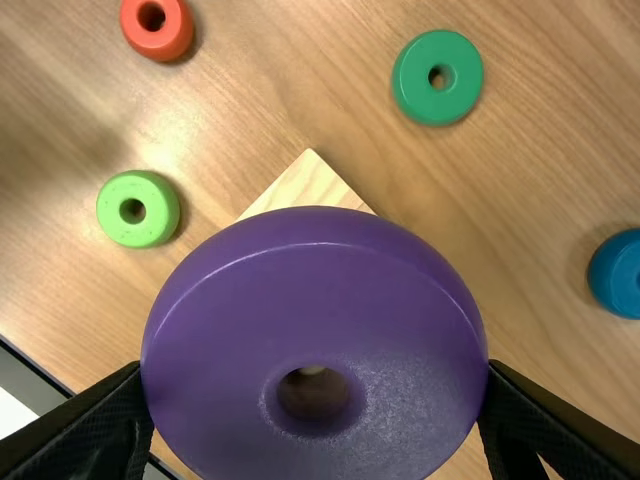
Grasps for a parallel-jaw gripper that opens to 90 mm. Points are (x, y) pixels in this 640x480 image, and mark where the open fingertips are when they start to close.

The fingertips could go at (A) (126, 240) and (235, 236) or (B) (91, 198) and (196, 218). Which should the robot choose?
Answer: B

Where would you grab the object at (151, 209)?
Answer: [[127, 155], [160, 258]]

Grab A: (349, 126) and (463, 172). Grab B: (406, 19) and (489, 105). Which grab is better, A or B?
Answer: B

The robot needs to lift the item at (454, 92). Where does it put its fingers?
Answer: [[400, 28], [462, 134]]

